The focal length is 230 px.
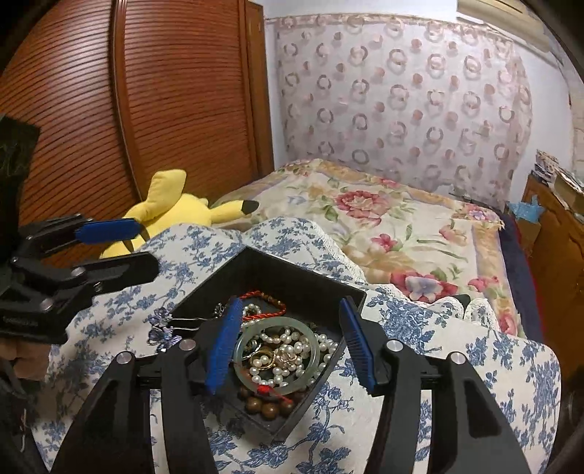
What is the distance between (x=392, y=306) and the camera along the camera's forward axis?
21.8 cm

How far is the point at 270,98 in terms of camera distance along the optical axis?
1.821 meters

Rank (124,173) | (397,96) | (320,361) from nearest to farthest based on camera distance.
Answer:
(320,361)
(124,173)
(397,96)

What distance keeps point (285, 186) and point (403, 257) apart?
0.670m

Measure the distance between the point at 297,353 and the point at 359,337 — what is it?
0.349ft

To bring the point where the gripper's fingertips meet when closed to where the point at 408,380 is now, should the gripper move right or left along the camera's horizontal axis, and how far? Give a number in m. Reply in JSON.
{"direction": "right", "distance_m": 0.036}

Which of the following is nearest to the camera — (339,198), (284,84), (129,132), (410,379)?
(410,379)

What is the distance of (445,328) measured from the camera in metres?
0.184

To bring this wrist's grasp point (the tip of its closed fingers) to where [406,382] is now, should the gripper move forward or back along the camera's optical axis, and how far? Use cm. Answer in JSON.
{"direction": "back", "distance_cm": 7.5}

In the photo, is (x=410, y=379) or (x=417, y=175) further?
(x=417, y=175)

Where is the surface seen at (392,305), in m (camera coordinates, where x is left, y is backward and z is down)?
(-0.110, -0.219, 0.064)

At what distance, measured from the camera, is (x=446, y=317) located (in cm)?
19.4

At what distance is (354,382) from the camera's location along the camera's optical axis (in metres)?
0.162

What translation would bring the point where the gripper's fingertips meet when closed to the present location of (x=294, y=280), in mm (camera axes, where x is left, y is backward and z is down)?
(-3, -76, -5)

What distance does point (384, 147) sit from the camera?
1676 millimetres

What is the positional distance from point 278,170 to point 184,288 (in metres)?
1.154

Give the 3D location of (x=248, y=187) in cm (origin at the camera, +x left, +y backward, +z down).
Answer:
(20.8, -107.7, -28.8)

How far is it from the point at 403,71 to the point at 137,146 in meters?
1.860

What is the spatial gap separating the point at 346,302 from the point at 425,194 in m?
1.209

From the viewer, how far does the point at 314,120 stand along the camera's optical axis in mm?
1847

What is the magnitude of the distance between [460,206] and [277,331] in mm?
1216

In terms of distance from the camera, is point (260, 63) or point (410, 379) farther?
point (260, 63)

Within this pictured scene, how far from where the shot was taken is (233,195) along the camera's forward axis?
1.017 meters

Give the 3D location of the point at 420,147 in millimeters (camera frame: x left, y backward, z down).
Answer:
(-1072, -1503, -815)

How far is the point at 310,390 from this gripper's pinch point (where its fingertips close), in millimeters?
53

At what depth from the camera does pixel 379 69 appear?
129.1cm

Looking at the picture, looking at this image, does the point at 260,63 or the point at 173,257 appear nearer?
the point at 173,257
